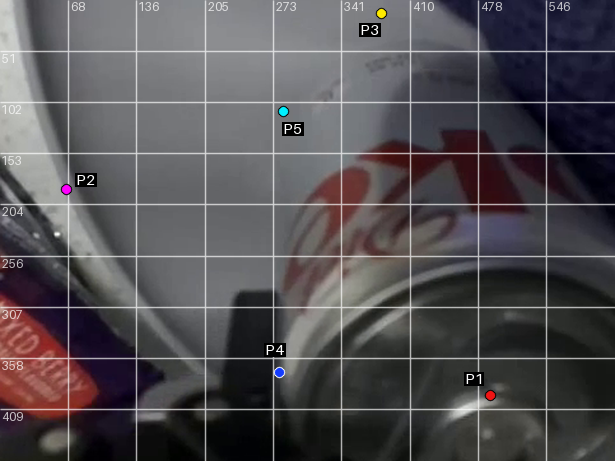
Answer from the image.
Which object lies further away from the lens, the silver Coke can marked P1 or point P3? Point P3
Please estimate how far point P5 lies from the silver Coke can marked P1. 96 mm
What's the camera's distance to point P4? 133 mm
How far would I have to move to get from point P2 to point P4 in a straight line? 85 mm
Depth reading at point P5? 208 mm
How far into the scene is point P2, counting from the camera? 198 mm
